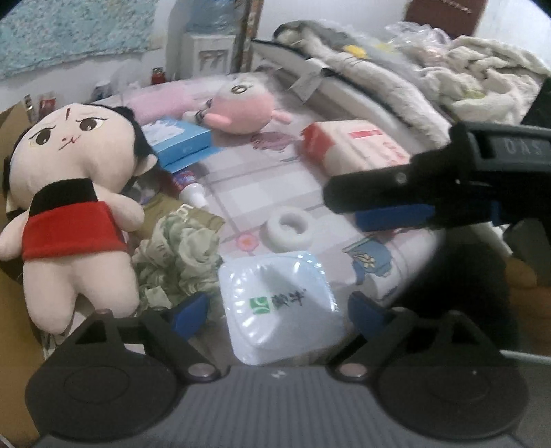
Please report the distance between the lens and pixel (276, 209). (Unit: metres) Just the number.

0.272

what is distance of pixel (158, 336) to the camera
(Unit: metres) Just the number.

0.076

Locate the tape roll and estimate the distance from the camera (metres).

(289, 229), 0.258 metres

